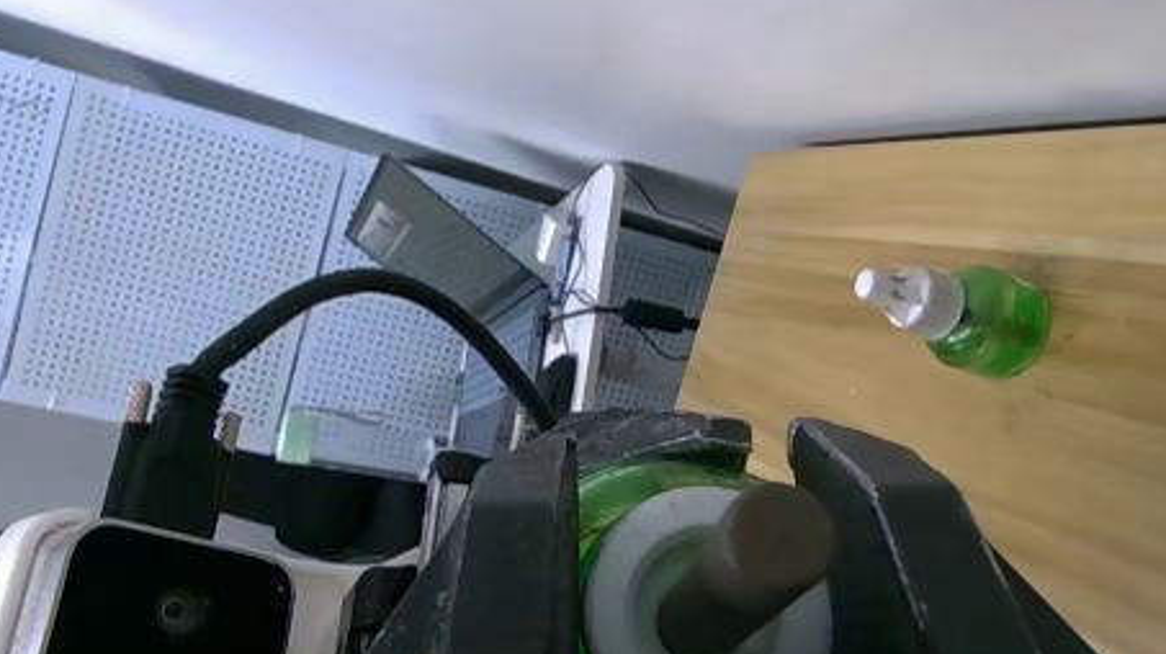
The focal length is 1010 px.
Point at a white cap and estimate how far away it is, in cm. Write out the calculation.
Location: (922, 299)
Edge pixels: (871, 303), (963, 303)
Size in pixels = 963 − 871 = 92 px
Actual size ≈ 3.6 cm
Depth = focal length × actual size ÷ size in pixels = 1010 × 3.6 ÷ 92 = 39.5 cm
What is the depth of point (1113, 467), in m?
0.362
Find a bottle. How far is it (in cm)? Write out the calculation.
Location: (979, 317)
Edge pixels: (894, 323), (1048, 323)
Size in pixels = 1048 − 894 = 154 px
Actual size ≈ 6.2 cm
Depth = focal length × actual size ÷ size in pixels = 1010 × 6.2 ÷ 154 = 40.7 cm
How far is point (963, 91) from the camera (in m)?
0.518
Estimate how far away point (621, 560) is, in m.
0.083
